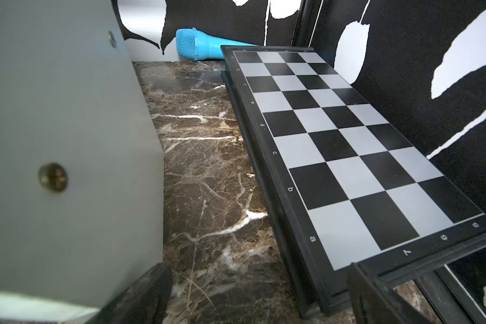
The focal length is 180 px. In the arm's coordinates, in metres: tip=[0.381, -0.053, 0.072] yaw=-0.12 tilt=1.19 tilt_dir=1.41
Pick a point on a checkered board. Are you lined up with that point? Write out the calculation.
Checkered board: pixel (371, 205)
Where the gripper would land if lowered vertically: (255, 293)
Error right in the image ~ 0.094 m
Error up in the image ~ 0.055 m
Image right, in the arm's axes = (cos(yaw), sin(yaw)) = (cos(-0.12), sin(-0.12)) = (0.993, -0.120)
Image up, in the arm's axes = (-sin(yaw), cos(yaw)) = (0.120, 0.993)
Move = error right * image right + error up * image up = 0.094 * (0.993, -0.120) + 0.055 * (0.120, 0.993) = (0.100, 0.043) m
New position = tip + move = (0.381, -0.053) + (0.100, 0.043) = (0.481, -0.010) m
Length of the move = sqrt(0.100**2 + 0.043**2) = 0.109 m
Lined up (within 0.02 m)? 0.109 >= 0.02, so no
